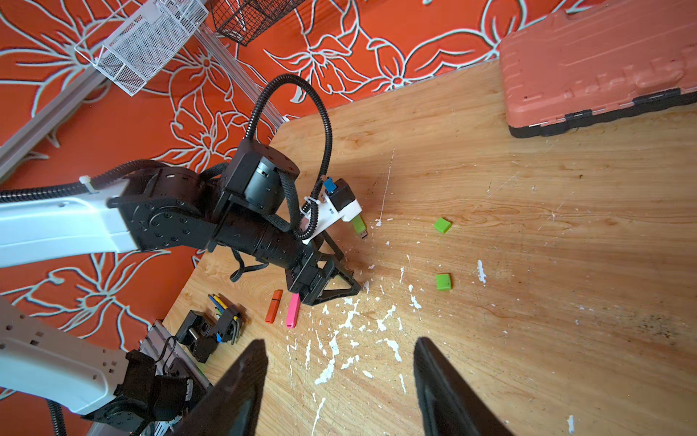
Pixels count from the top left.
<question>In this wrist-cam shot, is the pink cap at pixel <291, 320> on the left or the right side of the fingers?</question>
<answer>Left</answer>
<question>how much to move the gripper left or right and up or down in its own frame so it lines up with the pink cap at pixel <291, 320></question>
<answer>Left: 8.7 centimeters, then down: 24.9 centimeters</answer>
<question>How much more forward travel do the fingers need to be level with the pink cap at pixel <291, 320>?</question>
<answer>23.2 centimeters</answer>
